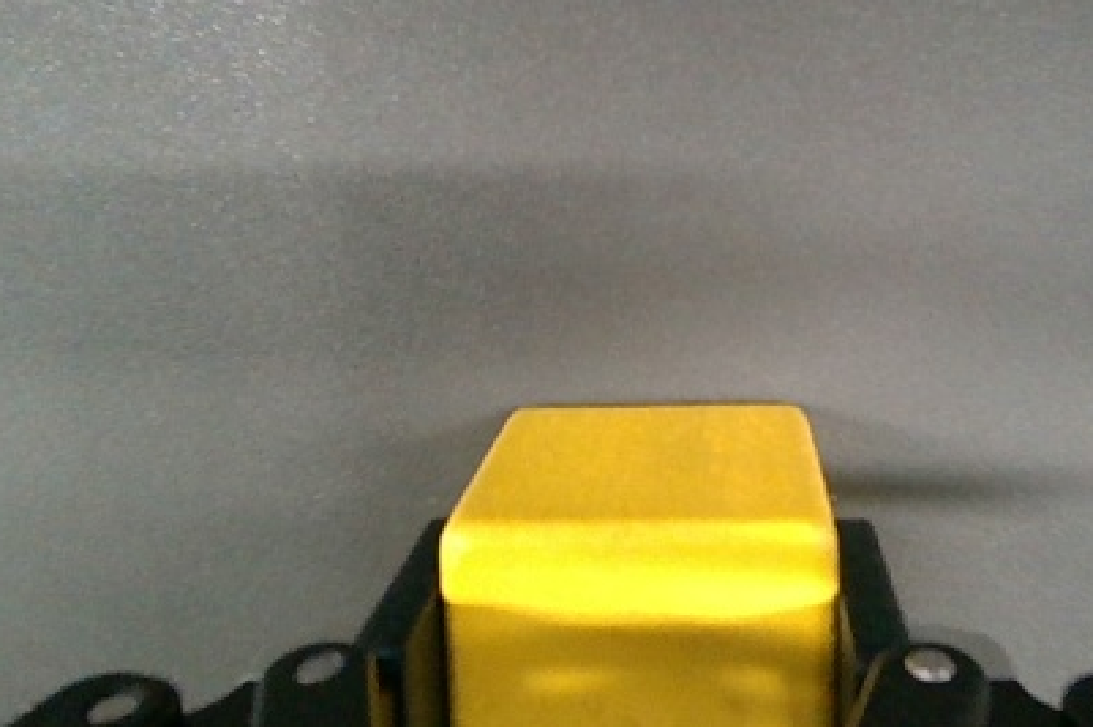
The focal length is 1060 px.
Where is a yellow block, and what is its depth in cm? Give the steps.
Pixel: (639, 554)
Edge pixels: (448, 635), (835, 635)
Size in pixels = 835 - 448 = 387 px
Actual size ≈ 4.7 cm
Distance from the camera = focal length · actual size / size in pixels = 1060 · 4.7 / 387 = 12.9 cm
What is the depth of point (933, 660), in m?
0.116
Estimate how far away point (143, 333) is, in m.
0.174
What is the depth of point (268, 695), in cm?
11.1
